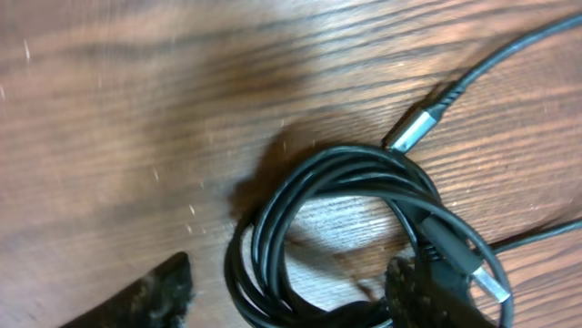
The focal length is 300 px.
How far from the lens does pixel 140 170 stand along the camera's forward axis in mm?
131

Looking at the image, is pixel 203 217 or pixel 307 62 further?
pixel 203 217

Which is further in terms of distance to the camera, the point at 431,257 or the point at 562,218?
the point at 562,218

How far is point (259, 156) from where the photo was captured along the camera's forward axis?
0.132 meters

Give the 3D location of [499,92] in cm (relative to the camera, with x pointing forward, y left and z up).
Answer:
(12.9, -9.1, 3.2)

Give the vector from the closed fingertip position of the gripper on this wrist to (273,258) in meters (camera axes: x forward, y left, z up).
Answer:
(0.029, 0.007, -0.006)

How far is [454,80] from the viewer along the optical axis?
125mm

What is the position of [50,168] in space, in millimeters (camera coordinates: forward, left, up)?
(128, 106, -2)

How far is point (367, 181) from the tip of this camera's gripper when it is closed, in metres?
0.050

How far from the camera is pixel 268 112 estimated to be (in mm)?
125

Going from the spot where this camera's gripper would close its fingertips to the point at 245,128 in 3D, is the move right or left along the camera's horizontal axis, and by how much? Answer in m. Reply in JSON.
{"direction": "left", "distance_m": 0.019}

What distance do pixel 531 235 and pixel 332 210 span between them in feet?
0.367

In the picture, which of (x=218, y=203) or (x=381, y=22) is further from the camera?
(x=218, y=203)

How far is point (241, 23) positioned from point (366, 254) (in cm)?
12.5

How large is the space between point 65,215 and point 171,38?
3.79 inches

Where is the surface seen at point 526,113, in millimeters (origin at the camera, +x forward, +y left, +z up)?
(133, -107, 23)

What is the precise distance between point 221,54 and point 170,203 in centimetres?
7.2

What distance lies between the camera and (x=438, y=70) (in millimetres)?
123

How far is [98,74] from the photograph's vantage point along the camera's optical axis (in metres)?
0.116

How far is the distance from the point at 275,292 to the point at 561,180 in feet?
0.497

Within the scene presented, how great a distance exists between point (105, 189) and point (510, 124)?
0.616ft

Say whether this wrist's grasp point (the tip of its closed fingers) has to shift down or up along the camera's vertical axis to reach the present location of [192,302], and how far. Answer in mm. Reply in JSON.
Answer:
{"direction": "down", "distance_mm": 42}

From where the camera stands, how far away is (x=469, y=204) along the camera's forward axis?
0.149 metres

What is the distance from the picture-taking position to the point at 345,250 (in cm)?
15.4

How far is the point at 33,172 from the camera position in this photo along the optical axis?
0.421ft
